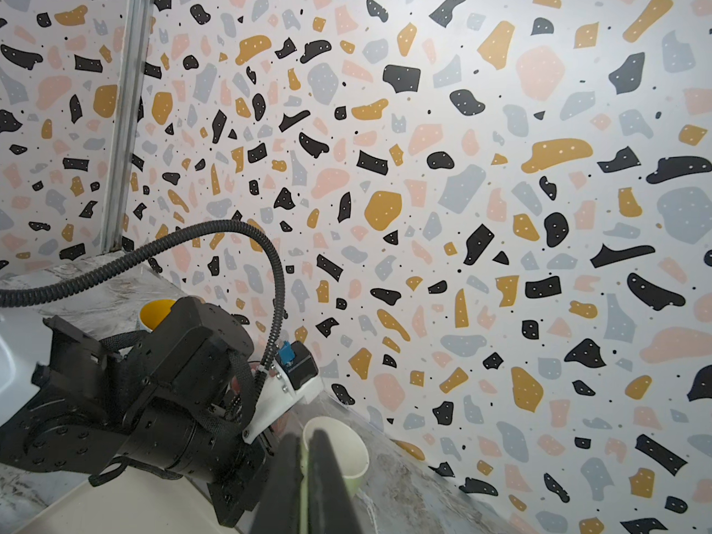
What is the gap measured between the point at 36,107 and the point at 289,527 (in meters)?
0.812

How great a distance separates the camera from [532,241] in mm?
551

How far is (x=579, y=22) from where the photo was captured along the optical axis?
48.0 centimetres

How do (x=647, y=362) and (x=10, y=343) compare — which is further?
(x=647, y=362)

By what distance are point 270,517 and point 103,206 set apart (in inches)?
36.20

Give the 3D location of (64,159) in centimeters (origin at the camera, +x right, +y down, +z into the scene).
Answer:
(-58.3, -20.1, 65.0)

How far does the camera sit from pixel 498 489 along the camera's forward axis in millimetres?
645

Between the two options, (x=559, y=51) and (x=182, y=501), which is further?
(x=559, y=51)

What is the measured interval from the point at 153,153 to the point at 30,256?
0.316m

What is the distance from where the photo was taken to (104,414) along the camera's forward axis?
0.769ft

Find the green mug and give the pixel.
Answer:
(342, 453)

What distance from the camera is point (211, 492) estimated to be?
0.333 meters

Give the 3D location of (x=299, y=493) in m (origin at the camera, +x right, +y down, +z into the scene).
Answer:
(-0.013, 0.044, 0.080)

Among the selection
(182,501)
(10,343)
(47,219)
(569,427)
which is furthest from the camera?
(47,219)

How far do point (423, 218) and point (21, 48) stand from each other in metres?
0.707

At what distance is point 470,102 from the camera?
0.535 m

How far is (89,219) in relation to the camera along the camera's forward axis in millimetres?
755

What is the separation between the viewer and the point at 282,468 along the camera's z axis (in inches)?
3.17
